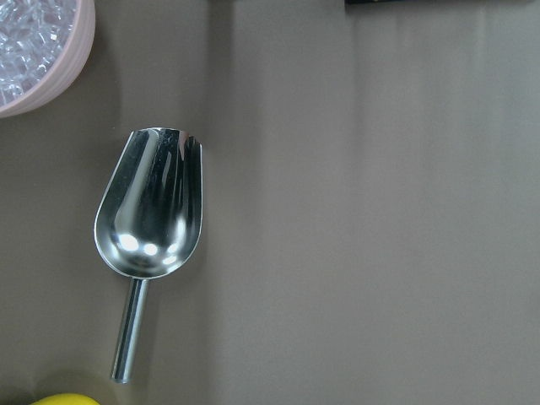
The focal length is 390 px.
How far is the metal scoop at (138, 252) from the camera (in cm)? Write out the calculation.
True size: about 8.3 cm
Edge pixels: (93, 234), (177, 268)
Size in the image = sqrt((177 - 93)^2 + (268 - 234)^2) = 91 px
Depth = focal length * true size / size in the image = 390 * 8.3 / 91 = 35.6 cm
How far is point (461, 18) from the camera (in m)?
0.395
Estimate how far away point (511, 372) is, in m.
0.408
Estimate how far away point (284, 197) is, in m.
0.400
